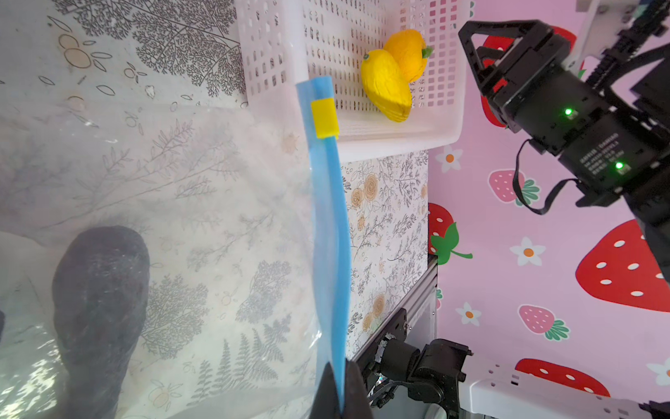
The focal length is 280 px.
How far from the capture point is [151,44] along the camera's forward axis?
7.62 inches

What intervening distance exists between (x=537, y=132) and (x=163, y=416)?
0.401 meters

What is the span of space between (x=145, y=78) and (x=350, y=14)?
25.8 centimetres

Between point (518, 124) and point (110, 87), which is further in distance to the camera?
point (518, 124)

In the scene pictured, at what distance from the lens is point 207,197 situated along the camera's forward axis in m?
0.233

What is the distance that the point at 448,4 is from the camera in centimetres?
39.5

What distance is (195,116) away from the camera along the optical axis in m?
0.220

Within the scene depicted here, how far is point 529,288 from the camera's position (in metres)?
0.604

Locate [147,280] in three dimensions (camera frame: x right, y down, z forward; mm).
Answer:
(-136, 48, 204)

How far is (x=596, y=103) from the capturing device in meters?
0.235

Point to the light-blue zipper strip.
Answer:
(329, 222)

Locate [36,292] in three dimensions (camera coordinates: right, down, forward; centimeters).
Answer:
(-17.0, 4.4, 16.0)

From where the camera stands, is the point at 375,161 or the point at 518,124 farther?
the point at 375,161

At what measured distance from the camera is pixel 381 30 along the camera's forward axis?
40.8 cm

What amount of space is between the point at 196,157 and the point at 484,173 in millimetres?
582

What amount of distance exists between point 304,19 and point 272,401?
0.388 metres

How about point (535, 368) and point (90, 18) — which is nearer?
point (90, 18)

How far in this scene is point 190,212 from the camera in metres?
0.223
